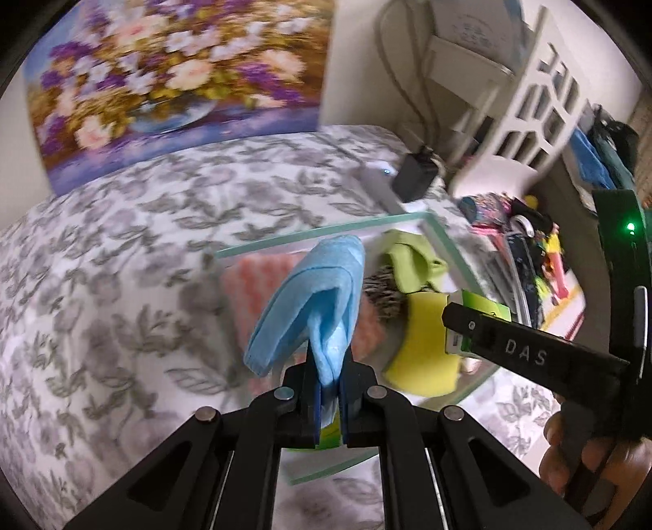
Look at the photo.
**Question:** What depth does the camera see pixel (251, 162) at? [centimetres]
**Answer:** 35.6 cm or so.

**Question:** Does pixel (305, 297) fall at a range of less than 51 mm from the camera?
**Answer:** no

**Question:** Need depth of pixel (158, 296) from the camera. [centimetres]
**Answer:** Somewhere near 23.1 cm.

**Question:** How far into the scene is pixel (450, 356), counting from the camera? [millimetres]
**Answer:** I'd estimate 203 mm.

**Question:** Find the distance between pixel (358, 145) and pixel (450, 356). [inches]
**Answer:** Around 16.2 in, point to point.

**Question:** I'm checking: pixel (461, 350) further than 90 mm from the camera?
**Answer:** yes

